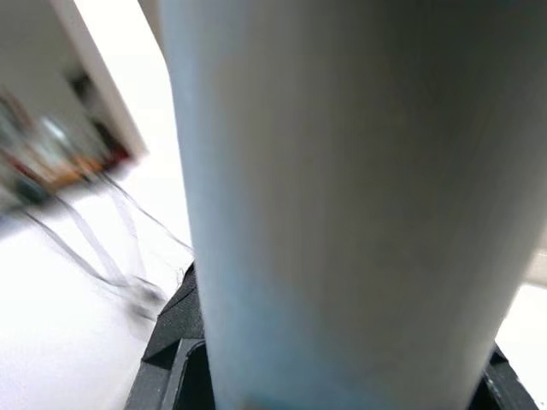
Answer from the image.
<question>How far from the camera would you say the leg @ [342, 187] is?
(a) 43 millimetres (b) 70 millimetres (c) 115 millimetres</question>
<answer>(a) 43 millimetres</answer>
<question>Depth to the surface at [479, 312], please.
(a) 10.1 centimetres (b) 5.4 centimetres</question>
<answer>(b) 5.4 centimetres</answer>
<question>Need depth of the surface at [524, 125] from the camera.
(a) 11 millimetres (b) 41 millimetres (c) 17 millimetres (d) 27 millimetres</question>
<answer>(b) 41 millimetres</answer>
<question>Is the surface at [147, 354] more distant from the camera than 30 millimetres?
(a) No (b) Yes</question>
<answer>(b) Yes</answer>
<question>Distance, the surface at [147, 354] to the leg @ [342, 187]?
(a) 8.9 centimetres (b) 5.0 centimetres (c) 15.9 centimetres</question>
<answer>(b) 5.0 centimetres</answer>
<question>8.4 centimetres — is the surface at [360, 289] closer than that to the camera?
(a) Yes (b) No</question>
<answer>(a) Yes</answer>
